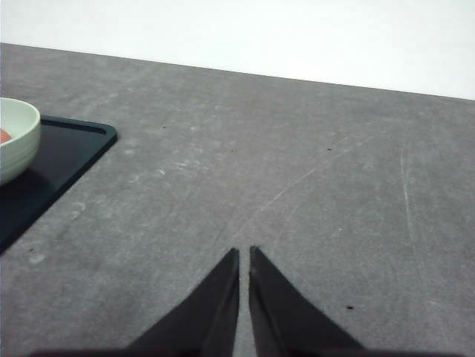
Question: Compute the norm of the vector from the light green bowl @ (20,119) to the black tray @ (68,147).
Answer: My estimate is 0.061 m.

